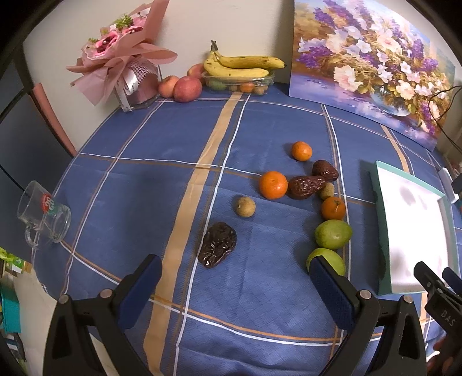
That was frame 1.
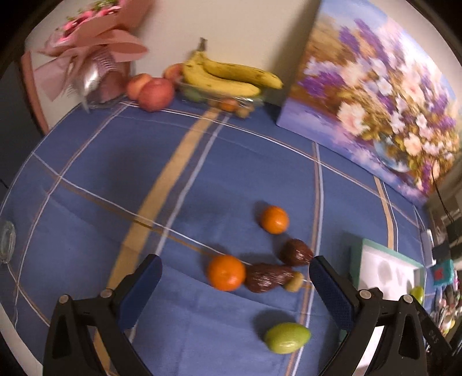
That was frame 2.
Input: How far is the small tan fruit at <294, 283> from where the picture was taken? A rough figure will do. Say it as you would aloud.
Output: Eighteen centimetres.
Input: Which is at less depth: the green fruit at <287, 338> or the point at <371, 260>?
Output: The green fruit at <287, 338>.
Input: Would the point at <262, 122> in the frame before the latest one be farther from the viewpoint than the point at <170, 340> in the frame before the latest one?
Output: Yes.
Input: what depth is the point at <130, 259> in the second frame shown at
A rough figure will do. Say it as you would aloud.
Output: Eighteen centimetres.
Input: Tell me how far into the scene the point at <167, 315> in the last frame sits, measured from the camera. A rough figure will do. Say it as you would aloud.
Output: Sixteen centimetres.
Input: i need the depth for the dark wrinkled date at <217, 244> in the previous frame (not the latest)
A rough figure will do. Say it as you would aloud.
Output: Nineteen centimetres.
